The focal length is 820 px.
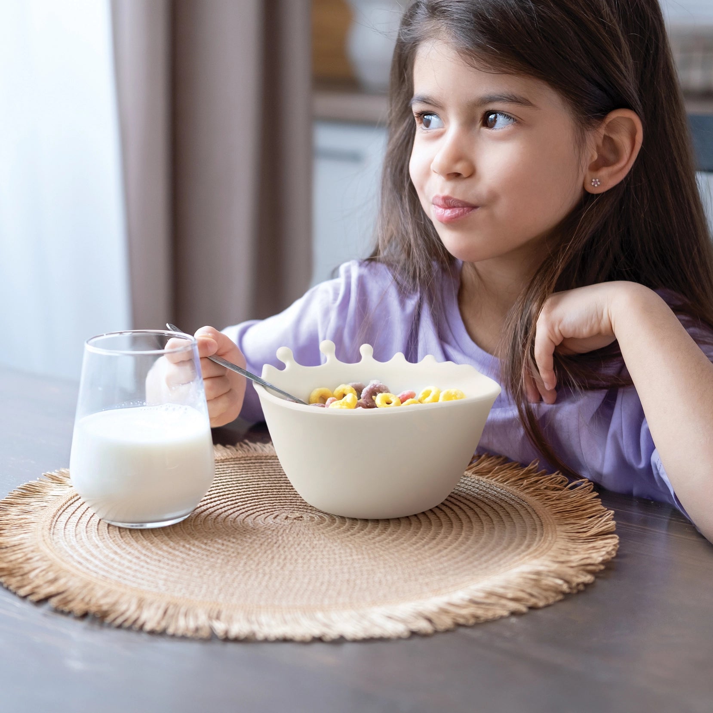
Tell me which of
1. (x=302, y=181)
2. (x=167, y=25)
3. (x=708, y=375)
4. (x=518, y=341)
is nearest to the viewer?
(x=708, y=375)

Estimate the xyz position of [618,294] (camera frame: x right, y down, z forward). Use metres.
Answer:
(0.28, -0.07, 0.89)

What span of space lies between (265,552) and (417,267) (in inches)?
25.1

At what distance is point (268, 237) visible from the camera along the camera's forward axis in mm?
2510

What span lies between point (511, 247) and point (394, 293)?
0.24 metres

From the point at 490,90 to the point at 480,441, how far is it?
0.43 m

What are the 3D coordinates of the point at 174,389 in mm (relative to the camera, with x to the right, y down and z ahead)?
(-148, 27, 665)

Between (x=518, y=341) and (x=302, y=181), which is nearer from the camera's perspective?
(x=518, y=341)

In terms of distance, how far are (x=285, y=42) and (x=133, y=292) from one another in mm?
870

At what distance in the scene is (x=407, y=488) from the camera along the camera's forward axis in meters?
0.70

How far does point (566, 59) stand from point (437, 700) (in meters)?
0.74

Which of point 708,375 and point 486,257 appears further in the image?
point 486,257

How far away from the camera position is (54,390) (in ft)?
3.69

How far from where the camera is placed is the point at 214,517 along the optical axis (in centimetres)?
71

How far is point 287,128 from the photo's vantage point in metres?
2.41

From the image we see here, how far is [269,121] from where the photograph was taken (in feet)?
7.95

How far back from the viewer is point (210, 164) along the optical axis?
2.21m

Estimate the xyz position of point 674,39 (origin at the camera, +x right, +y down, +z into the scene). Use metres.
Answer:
(0.89, -0.89, 2.29)

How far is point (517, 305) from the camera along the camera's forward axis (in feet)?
3.37

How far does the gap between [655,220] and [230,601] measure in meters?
0.80

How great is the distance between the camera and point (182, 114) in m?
2.18

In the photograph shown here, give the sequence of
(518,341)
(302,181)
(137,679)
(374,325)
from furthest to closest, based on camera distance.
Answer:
(302,181) > (374,325) > (518,341) > (137,679)

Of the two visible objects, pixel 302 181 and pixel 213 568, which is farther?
pixel 302 181
